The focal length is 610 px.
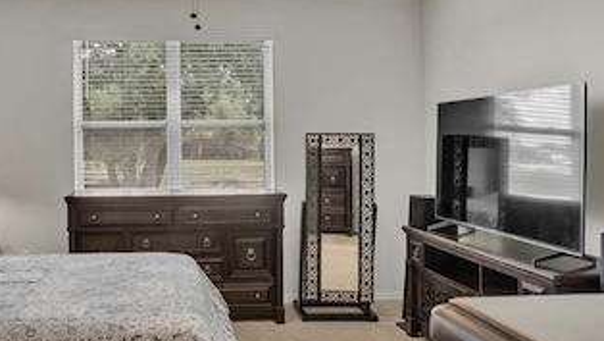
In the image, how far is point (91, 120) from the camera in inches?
187

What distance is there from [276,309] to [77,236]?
5.17ft

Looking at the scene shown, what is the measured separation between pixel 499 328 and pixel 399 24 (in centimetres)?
501

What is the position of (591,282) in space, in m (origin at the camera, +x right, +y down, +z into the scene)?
(1.27, 0.50, 3.09)

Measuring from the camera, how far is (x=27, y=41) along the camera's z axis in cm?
453

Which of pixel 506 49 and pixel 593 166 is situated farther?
pixel 506 49

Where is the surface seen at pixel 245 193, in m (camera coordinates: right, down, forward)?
(-0.45, 0.18, 4.67)

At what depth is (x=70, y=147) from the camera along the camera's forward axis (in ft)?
15.3

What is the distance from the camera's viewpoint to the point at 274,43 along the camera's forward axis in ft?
16.6

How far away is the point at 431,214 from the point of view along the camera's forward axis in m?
4.58

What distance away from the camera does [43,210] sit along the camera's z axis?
4.64 meters

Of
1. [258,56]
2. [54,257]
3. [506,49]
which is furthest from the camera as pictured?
[258,56]

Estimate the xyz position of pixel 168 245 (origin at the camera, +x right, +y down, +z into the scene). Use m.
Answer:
(-1.00, 0.56, 4.48)

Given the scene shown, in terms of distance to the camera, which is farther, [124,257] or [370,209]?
[370,209]

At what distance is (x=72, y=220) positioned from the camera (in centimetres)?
433

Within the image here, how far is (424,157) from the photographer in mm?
5368

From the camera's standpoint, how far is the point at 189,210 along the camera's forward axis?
4.51 metres

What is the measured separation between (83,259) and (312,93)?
2.65 metres

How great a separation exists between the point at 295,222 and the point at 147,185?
4.16 ft

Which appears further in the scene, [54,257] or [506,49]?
[506,49]

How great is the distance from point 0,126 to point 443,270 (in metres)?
3.44

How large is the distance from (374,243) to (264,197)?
98cm

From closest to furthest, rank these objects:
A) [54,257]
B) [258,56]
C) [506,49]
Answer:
[54,257] → [506,49] → [258,56]
